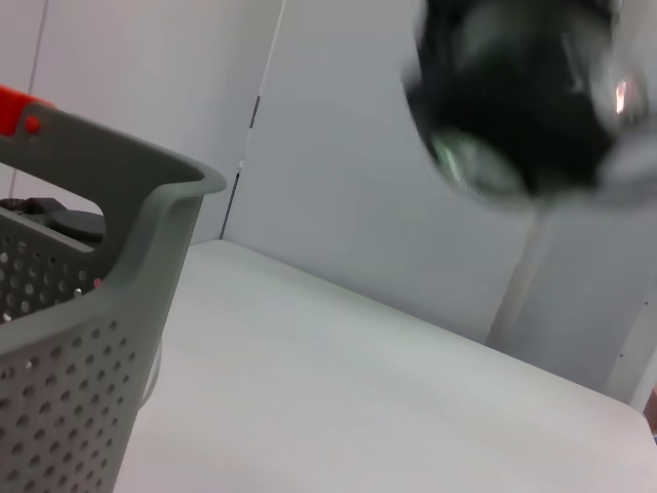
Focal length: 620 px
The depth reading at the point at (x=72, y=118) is 12 in.
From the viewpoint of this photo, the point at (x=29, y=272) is 13 in away.
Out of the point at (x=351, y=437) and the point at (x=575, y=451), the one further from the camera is the point at (x=575, y=451).
